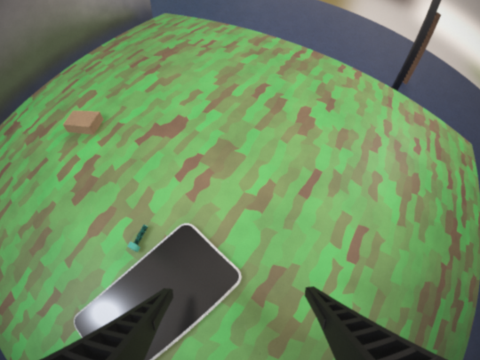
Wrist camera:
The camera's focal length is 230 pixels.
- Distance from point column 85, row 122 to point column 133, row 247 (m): 0.195
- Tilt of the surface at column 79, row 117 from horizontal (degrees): 0
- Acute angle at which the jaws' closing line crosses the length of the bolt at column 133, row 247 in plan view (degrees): 68
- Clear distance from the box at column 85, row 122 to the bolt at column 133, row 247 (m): 0.164
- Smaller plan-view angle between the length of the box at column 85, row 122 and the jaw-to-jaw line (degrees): 10
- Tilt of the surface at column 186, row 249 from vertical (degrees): 90
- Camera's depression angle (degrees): 59
